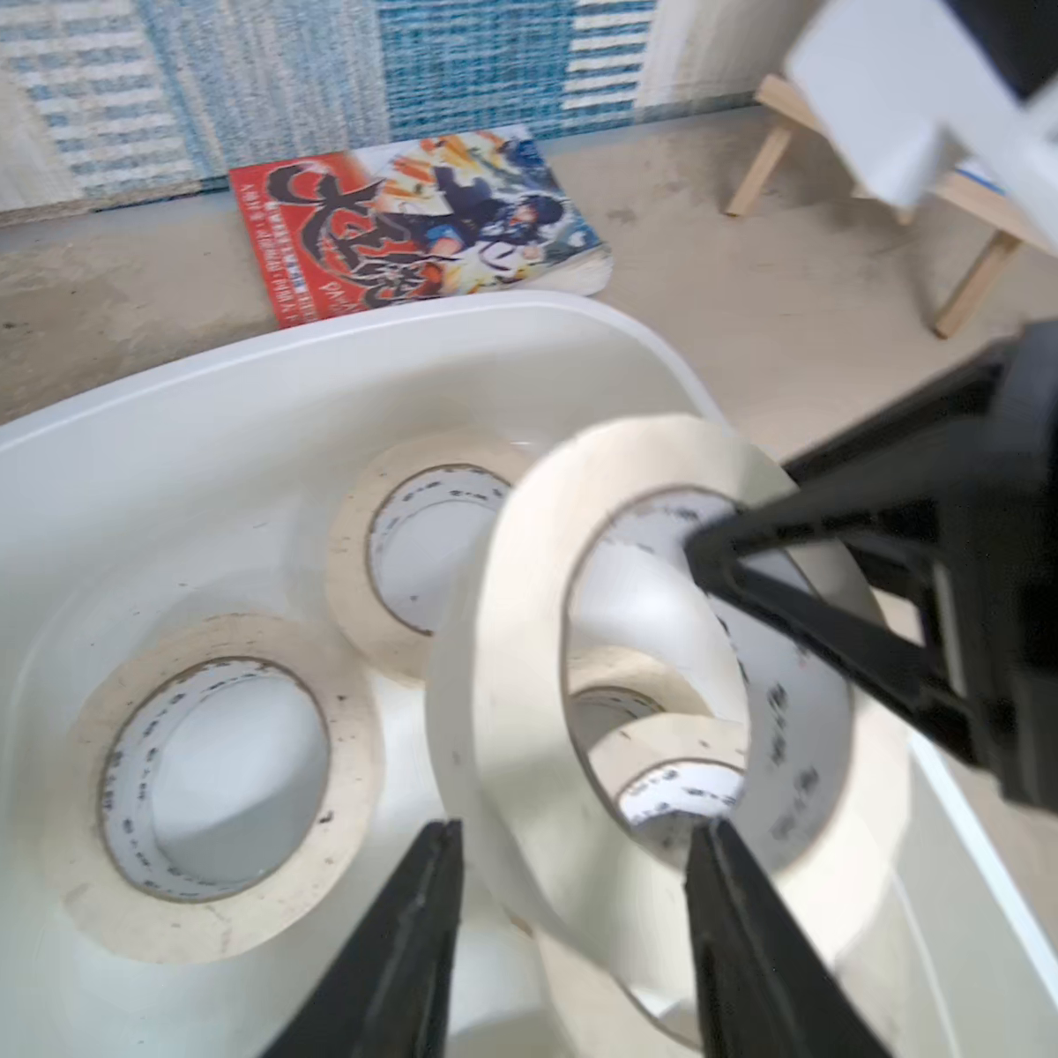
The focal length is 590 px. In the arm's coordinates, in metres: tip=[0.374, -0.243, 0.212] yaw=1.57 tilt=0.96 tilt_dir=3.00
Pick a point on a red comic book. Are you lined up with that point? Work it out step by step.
Red comic book: pixel (418, 218)
Where the gripper would land if lowered vertically: (576, 848)
Gap right in the picture ≈ -0.073 m
Gap up in the picture ≈ 0.323 m
Picture right, in the arm's axes = (cos(yaw), sin(yaw)) = (cos(1.57), sin(1.57)) = (0.001, 1.000)
Picture up, in the arm's axes = (-sin(yaw), cos(yaw)) = (-1.000, 0.001)
Move = gap right × picture right + gap up × picture up = -0.073 × (0.001, 1.000) + 0.323 × (-1.000, 0.001) = (-0.323, -0.073) m
Goal = tip + move = (0.374, -0.243) + (-0.323, -0.073) = (0.051, -0.316) m
Distance to move = √((-0.323)² + (-0.073)²) = 0.331 m
Lined up (within 0.02 m)? 0.331 ≥ 0.02, so no
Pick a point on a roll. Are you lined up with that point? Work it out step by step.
Roll: pixel (465, 468)
Where the gripper would land if lowered vertically: (576, 848)
Gap right in the picture ≈ -0.030 m
Gap up in the picture ≈ 0.150 m
Picture right, in the arm's axes = (cos(yaw), sin(yaw)) = (cos(1.57), sin(1.57)) = (0.001, 1.000)
Picture up, in the arm's axes = (-sin(yaw), cos(yaw)) = (-1.000, 0.001)
Move = gap right × picture right + gap up × picture up = -0.030 × (0.001, 1.000) + 0.150 × (-1.000, 0.001) = (-0.150, -0.030) m
Goal = tip + move = (0.374, -0.243) + (-0.150, -0.030) = (0.224, -0.273) m
Distance to move = √((-0.150)² + (-0.030)²) = 0.153 m
Lined up (within 0.02 m)? 0.153 ≥ 0.02, so no
